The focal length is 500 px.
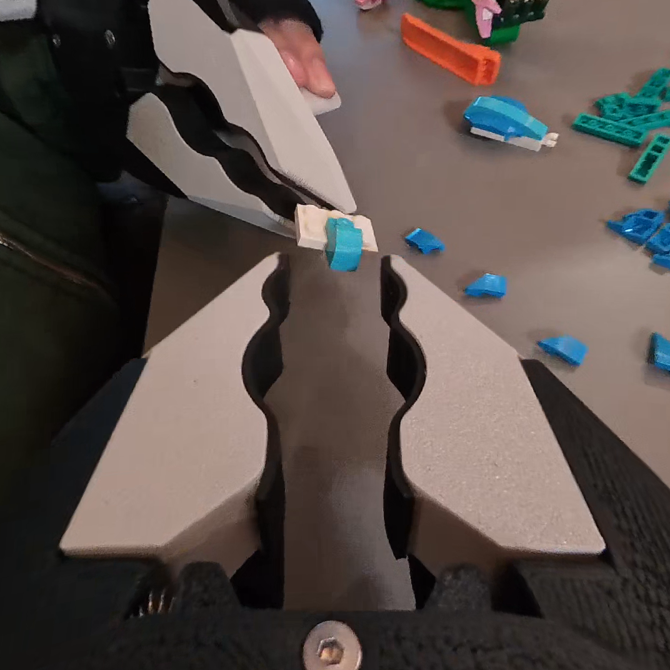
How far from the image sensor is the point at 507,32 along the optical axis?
271 mm

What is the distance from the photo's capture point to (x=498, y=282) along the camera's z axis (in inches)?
7.74

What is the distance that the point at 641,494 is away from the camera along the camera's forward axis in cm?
7.1

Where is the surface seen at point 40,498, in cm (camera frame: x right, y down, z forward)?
(-4.1, 2.2, 7.2)

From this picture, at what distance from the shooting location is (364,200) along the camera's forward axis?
232 mm

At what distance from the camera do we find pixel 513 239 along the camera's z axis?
213 millimetres

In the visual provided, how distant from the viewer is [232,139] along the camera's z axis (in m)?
0.193

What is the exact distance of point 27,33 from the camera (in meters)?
0.239

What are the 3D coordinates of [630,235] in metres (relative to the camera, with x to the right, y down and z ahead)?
(0.122, -0.042, 0.205)

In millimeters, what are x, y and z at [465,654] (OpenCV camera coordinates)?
(13, 31, 52)

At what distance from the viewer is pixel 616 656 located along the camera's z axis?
0.055 metres

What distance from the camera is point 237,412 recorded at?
0.084m
